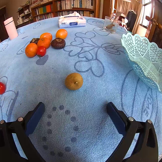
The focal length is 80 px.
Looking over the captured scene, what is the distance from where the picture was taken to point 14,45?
21.3 centimetres

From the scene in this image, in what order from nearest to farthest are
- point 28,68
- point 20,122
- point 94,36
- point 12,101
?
point 20,122
point 12,101
point 28,68
point 94,36

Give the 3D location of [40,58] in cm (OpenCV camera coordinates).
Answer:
(-9.9, -5.7, 16.4)

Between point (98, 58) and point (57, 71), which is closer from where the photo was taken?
point (57, 71)

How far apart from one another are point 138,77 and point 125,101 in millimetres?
81

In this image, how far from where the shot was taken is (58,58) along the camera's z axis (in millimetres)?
164

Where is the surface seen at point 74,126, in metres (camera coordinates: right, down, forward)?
(-0.007, 0.061, 0.088)

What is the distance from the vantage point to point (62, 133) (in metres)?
0.080

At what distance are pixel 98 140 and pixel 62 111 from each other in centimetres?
6.5

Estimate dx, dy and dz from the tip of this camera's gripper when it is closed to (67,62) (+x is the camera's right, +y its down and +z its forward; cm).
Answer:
(-1.8, -7.6, 2.7)

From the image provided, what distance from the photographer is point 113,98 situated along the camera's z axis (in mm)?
116

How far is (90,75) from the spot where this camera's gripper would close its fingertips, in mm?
55

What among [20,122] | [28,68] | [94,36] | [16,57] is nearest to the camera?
[20,122]

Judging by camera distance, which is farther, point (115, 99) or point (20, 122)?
point (115, 99)

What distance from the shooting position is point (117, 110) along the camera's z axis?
3.21 inches

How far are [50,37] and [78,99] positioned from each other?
20.2cm

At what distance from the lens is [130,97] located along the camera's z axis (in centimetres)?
11.6

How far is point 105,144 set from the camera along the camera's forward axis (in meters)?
0.073

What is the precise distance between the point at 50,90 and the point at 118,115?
10.7cm

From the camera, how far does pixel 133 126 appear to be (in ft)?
0.169

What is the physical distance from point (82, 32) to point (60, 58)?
170 millimetres

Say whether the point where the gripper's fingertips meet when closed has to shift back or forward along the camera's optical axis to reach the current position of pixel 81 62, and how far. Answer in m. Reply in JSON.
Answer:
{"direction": "forward", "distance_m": 0.029}

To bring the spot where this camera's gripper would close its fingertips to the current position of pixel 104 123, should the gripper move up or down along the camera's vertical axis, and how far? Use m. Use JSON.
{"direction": "down", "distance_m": 0.022}

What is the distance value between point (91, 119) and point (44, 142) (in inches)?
2.87

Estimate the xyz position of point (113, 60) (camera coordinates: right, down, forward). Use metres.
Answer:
(0.080, -0.050, 0.169)

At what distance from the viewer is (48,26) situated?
0.307 meters

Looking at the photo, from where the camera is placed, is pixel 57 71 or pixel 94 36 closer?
pixel 57 71
